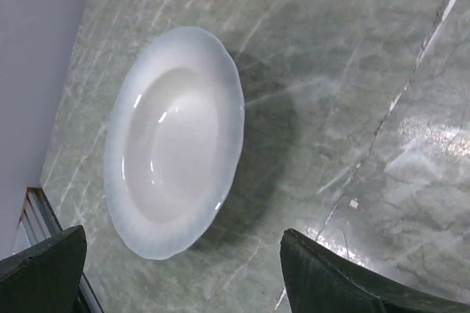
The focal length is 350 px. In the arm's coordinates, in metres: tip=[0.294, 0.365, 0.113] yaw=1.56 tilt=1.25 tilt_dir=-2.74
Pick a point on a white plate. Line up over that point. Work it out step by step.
White plate: pixel (175, 135)
Spot straight below the gripper: (311, 242)
Offset right in the image: about -0.119 m
Offset up in the image: about 0.097 m
Image right, in the arm's axes = (cos(yaw), sin(yaw)) = (cos(1.56), sin(1.56)) = (0.011, 1.000)
Image up, in the arm's axes = (-sin(yaw), cos(yaw)) = (-1.000, 0.011)
Move = offset right * image right + offset up * image up = -0.119 * (0.011, 1.000) + 0.097 * (-1.000, 0.011) = (-0.098, -0.118) m
Target = tip + move = (0.294, 0.365) + (-0.098, -0.118) = (0.196, 0.247) m
Distance to move = sqrt((-0.098)^2 + (-0.118)^2) = 0.153 m
Lined up to begin with (within 0.02 m)? 0.153 >= 0.02, so no
